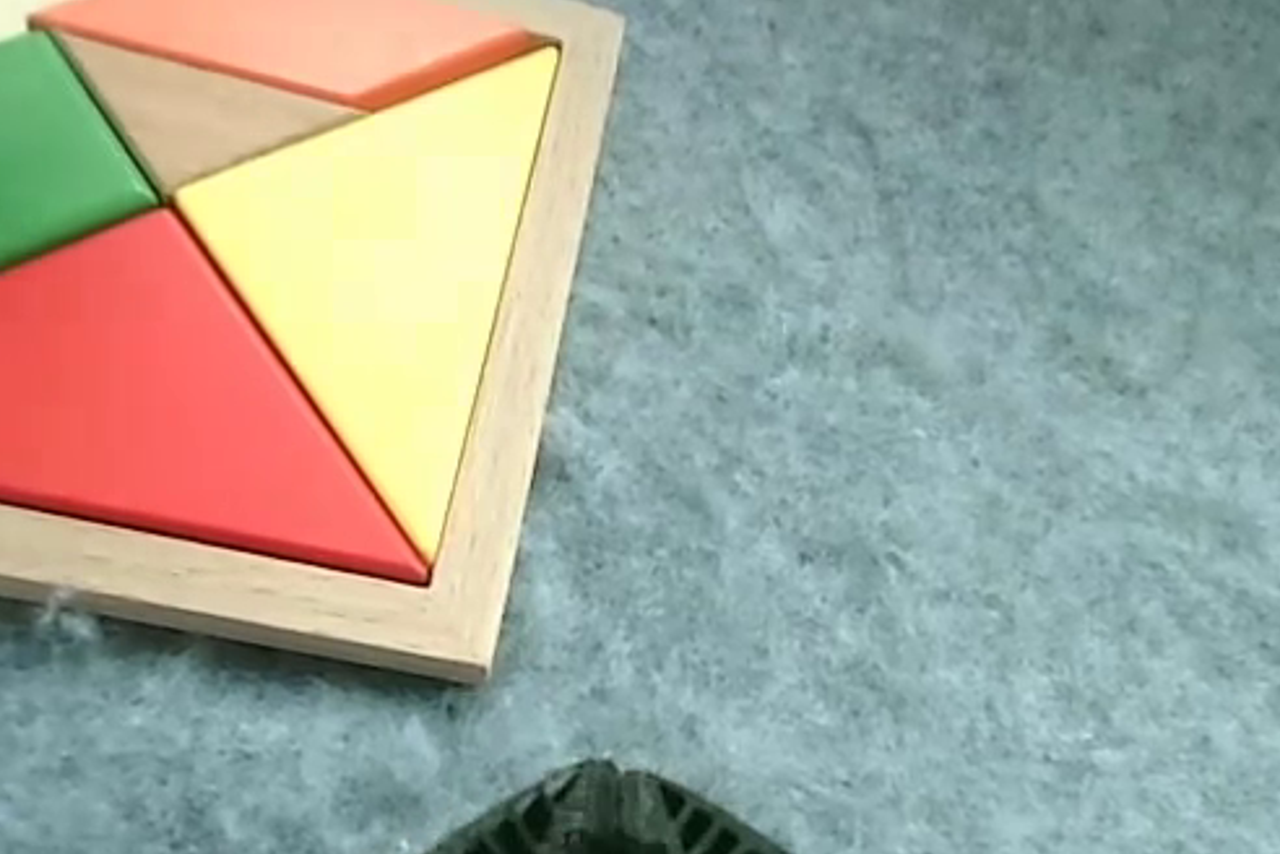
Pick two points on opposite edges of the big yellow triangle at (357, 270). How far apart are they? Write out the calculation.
Actual size ≈ 4.4 cm
Endpoints: (195, 231), (496, 305)
Size in pixels = √((496 - 195)² + (305 - 231)²) = 310 px
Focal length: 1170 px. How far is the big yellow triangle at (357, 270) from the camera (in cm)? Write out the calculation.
Distance from the camera = focal length × actual size / size in pixels = 1170 × 4.4 / 310 = 16.6 cm
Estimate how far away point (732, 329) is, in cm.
19.6
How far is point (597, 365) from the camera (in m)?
0.188
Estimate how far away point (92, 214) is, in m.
0.166
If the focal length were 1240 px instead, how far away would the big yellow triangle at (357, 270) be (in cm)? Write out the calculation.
Distance from the camera = focal length × actual size / size in pixels = 1240 × 4.4 / 310 = 17.6 cm
